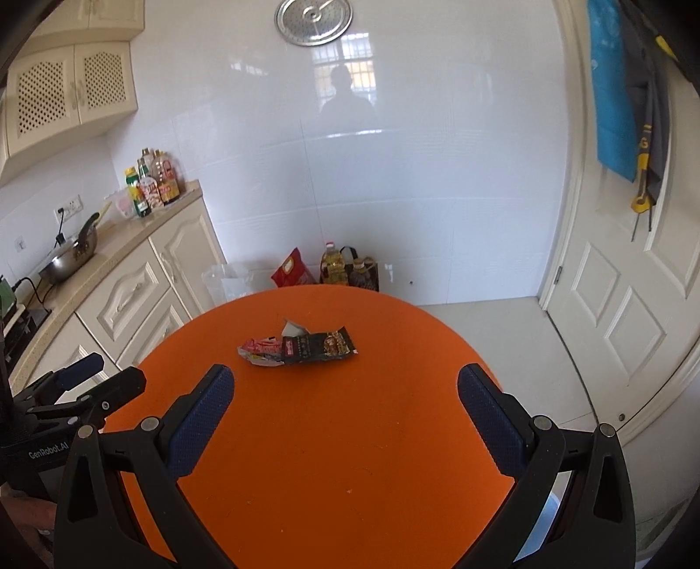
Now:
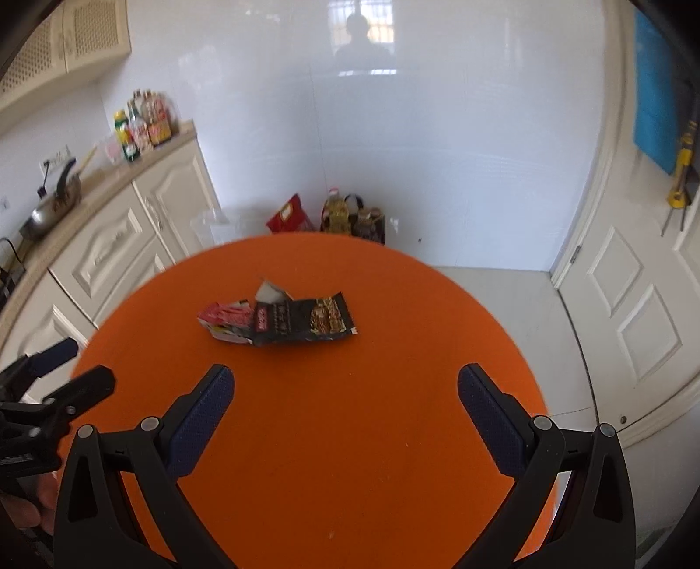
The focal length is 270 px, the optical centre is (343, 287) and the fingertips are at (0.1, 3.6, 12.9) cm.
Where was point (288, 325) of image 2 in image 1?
[308, 351]
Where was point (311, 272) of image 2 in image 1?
[321, 314]
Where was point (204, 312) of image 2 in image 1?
[244, 346]
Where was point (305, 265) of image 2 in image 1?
[316, 309]
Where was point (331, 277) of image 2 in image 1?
[336, 317]
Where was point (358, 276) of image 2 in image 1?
[358, 315]
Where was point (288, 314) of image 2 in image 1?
[307, 343]
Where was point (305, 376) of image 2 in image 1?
[323, 384]
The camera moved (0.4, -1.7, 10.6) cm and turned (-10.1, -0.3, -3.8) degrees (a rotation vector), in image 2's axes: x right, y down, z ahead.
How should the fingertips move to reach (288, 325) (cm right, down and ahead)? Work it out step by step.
Match in image 1: (308, 351)
Lens distortion: small
With the camera's turn undone = (308, 351) rotated by (10.1, 0.3, 3.8) degrees = (308, 300)
Disparity in y = 300 - 325 = -25 px
Pixels from centre = 300 - 287 = 13 px
Depth = (focal length * move down - pixels from centre * move ahead) / disparity = (270 * (-1.7) - 13 * 10.6) / (-25) = (-459 - 137.8) / (-25) = -596.8 / (-25) = 23.9 cm
Right of the camera = (x - centre x) * depth / focal length = (288 - 343) * 23.9 / 270 = -4.9 cm
Down from the camera = (y - centre y) * depth / focal length = (325 - 287) * 23.9 / 270 = 3.4 cm
From the fingertips = (right, down, depth) - fingertips = (-4.9, 3.4, 23.9) - (0.1, 3.6, 12.9) = (-5.0, -0.2, 11.0) cm
Between the fingers? no
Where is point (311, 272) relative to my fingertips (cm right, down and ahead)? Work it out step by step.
Match in image 1: (321, 314)
Lens distortion: small
With the camera's turn undone = (321, 314) rotated by (10.1, 0.3, 3.8) degrees = (322, 265)
Disparity in x = 322 - 311 = 11 px
Pixels from centre = 322 - 343 = -21 px
Depth = (focal length * move right - pixels from centre * move ahead) / disparity = (270 * 0.4 - (-21) * 10.6) / 11 = (108 - (-222.6)) / 11 = 330.6 / 11 = 30.1 cm
Right of the camera = (x - centre x) * depth / focal length = (311 - 343) * 30.1 / 270 = -3.6 cm
Down from the camera = (y - centre y) * depth / focal length = (272 - 287) * 30.1 / 270 = -1.7 cm
From the fingertips = (right, down, depth) - fingertips = (-3.6, -1.7, 30.1) - (0.1, 3.6, 12.9) = (-3.7, -5.3, 17.2) cm
Between the fingers? no
